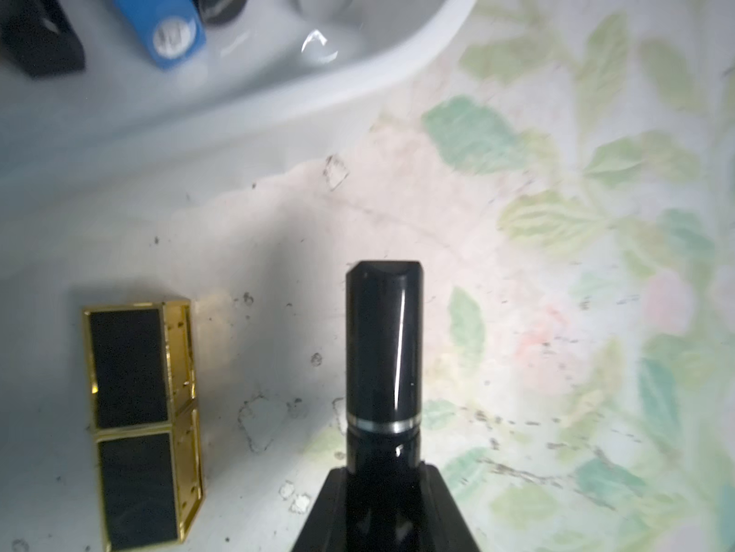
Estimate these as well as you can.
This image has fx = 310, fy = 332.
For my depth test, please say which of the point at (120, 243) and the floral mat at (619, 238) is the farther object. Answer: The floral mat at (619, 238)
Could you estimate how far the point at (672, 281) is from the camera? A rough figure will do. Answer: Approx. 0.16 meters
distance camera the gold-and-black lipstick at (142, 421)
A rough figure will do. Answer: Approx. 0.10 meters
Tell me how far into the scene the point at (477, 141) sits, measured from the camera. A rough figure will do. Answer: Approx. 0.14 meters
The point at (319, 354) and the point at (129, 391): which of them is farther from the lens? Answer: The point at (319, 354)
How far is the point at (581, 370) from me, looking through this camera? A rough figure will do. Answer: Approx. 0.15 meters
